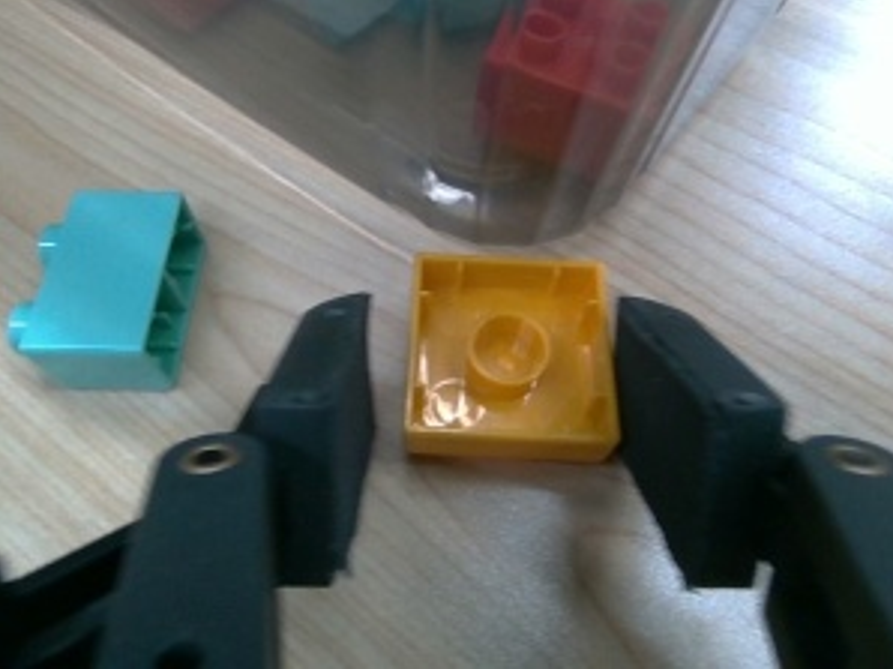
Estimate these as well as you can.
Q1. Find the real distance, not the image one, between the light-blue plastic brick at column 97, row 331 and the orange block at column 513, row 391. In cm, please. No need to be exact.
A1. around 6cm

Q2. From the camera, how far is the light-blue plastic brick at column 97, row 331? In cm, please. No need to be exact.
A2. around 10cm

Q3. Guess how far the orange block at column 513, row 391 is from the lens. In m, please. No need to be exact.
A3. around 0.09m

